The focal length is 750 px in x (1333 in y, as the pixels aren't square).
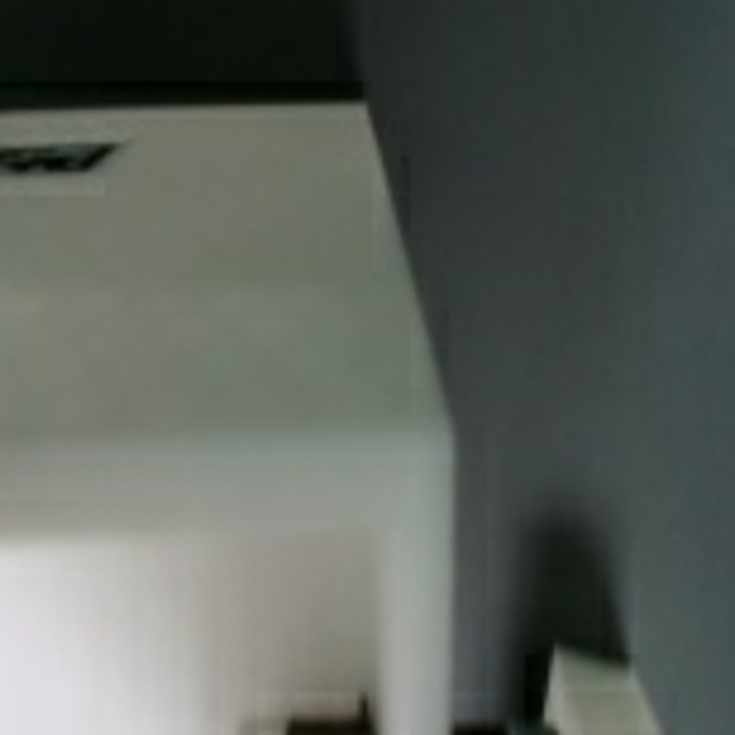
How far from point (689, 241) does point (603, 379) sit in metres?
0.026

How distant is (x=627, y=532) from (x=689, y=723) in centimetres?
3.5

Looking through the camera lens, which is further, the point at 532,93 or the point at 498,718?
the point at 498,718

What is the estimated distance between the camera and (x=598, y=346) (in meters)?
0.179

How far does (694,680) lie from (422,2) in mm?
118

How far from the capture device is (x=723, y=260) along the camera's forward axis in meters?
0.177

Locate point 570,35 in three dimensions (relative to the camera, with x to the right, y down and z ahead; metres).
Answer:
(0.044, -0.041, 0.167)

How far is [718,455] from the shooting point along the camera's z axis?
0.185 m

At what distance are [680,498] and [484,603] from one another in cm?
4.9

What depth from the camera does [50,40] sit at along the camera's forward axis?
0.162 meters

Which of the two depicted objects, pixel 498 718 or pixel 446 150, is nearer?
pixel 446 150

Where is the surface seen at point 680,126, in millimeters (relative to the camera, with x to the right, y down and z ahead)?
(69, -30, 171)

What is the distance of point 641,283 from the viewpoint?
0.580 ft

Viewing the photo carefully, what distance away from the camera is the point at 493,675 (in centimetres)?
19.2

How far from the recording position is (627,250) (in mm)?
175

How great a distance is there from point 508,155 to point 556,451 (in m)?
0.043

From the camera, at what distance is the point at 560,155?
0.171m

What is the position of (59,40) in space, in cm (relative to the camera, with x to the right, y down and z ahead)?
(-6.7, -4.0, 16.2)

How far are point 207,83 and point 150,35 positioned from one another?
0.044ft

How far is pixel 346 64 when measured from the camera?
166 mm

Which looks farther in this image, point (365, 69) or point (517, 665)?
point (517, 665)
